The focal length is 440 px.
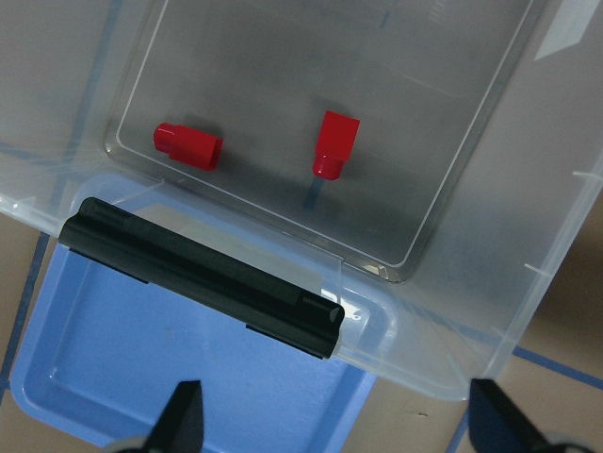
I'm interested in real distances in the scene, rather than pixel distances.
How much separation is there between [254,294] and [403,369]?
0.105 meters

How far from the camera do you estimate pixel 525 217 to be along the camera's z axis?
0.303 m

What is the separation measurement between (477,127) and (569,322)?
21.9cm

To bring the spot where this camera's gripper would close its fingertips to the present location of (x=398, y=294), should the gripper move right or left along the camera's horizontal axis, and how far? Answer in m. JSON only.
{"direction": "right", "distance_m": 0.075}

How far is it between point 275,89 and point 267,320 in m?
0.237

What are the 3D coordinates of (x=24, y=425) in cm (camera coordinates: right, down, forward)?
(-31.1, 22.0, 47.8)

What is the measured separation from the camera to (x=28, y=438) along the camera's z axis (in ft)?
1.576

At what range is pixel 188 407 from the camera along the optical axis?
0.420 feet

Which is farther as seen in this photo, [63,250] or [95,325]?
[95,325]

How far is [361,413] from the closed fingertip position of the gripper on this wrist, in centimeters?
33.8

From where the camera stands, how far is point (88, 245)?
0.870ft

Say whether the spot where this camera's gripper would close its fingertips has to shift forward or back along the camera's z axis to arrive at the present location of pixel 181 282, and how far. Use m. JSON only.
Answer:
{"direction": "forward", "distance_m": 0.107}

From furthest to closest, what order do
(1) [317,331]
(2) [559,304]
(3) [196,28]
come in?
1. (2) [559,304]
2. (3) [196,28]
3. (1) [317,331]

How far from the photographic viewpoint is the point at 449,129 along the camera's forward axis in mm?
416

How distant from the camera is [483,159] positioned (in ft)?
1.304

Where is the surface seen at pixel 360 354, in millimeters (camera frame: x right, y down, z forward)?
(35, 81, 275)

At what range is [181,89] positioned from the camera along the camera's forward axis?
41.6 cm

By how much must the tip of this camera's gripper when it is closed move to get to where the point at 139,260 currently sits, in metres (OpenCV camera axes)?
(-0.113, -0.038, 0.107)

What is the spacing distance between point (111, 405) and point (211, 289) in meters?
0.295

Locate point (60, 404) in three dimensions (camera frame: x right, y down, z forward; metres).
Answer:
(-0.256, 0.187, 0.454)

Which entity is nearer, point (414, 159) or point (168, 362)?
point (414, 159)

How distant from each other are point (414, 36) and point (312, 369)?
0.343m

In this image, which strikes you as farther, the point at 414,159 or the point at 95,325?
the point at 95,325

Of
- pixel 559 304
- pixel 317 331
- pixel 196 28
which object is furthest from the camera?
pixel 559 304

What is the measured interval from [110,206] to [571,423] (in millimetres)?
496

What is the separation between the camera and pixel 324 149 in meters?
0.384

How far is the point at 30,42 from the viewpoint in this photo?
30.7 cm
